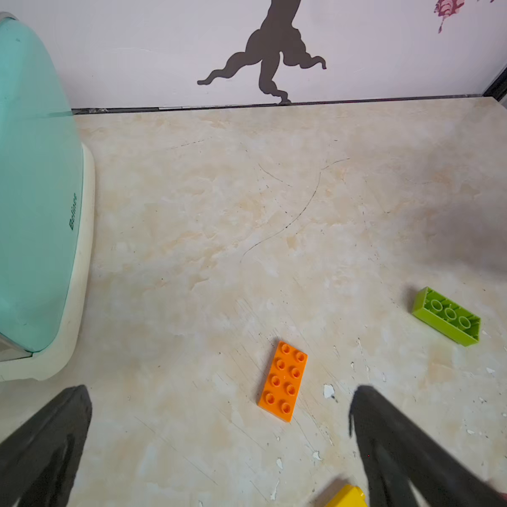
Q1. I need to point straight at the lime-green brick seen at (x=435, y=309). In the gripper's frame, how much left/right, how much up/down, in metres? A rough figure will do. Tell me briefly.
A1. You'd move 0.26 metres right and 0.12 metres down.

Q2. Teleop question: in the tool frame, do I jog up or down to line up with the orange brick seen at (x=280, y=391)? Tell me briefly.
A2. Move the gripper down.

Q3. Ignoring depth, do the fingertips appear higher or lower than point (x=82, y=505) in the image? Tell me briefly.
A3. In the image, the fingertips appear higher than point (x=82, y=505).

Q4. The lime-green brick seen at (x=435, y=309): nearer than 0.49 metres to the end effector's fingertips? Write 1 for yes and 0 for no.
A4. 1

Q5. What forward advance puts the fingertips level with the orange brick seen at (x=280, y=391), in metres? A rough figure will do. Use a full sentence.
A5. The approach-axis offset between the TCP and the orange brick seen at (x=280, y=391) is 0.12 metres.

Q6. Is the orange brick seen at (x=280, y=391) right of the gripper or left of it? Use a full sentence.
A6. To bring the tool in line with the orange brick seen at (x=280, y=391), nudge it right.

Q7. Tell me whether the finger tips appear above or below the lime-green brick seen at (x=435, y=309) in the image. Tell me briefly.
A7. The finger tips appear below the lime-green brick seen at (x=435, y=309) in the image.

